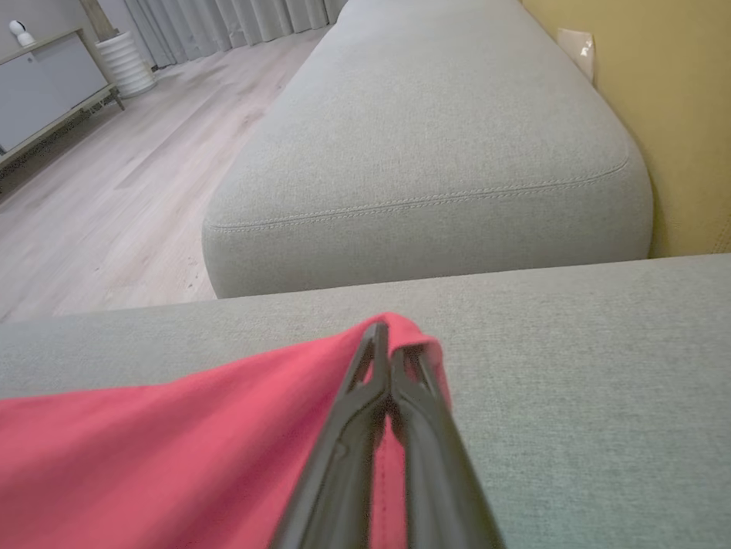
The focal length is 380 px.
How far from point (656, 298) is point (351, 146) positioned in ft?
1.23

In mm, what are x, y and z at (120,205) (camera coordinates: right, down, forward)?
(-924, -260, 1489)

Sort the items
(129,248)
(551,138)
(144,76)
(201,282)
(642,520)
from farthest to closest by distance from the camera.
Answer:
(144,76) → (129,248) → (201,282) → (551,138) → (642,520)

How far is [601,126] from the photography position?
0.43 m

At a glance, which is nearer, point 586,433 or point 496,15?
point 586,433

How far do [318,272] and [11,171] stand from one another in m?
2.69

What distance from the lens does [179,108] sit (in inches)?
91.49

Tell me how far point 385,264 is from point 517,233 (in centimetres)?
14.8

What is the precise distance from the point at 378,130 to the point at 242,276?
252 millimetres

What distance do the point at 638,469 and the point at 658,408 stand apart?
3.3 cm

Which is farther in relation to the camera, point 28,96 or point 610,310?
point 28,96

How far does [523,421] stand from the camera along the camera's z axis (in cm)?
17.0

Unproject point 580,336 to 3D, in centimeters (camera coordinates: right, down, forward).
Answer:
(11.9, 3.4, 20.2)

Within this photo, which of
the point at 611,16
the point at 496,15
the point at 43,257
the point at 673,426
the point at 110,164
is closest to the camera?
the point at 673,426

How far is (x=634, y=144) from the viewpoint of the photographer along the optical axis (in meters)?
0.41

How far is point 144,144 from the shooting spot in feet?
6.50

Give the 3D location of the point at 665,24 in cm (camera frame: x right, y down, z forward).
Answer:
(30.6, -25.7, 37.7)

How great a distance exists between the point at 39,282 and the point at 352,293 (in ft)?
4.42

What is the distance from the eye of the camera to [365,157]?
0.47m

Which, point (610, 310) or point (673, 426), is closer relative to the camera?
point (673, 426)

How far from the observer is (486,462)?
15.9cm

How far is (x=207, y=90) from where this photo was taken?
2475mm

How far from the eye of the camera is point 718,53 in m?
0.30
